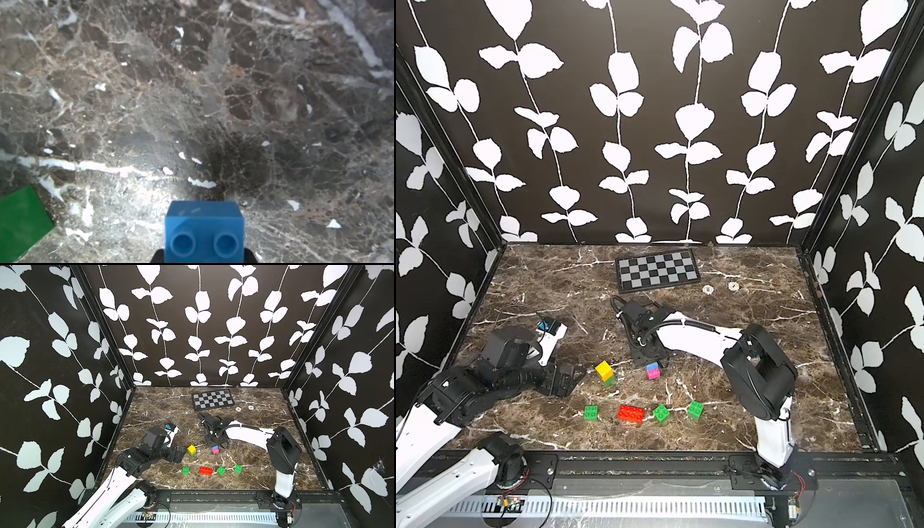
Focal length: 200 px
Up or down, going by the wrist camera, to point the end effector at the blue lego brick at (x=203, y=257)? up
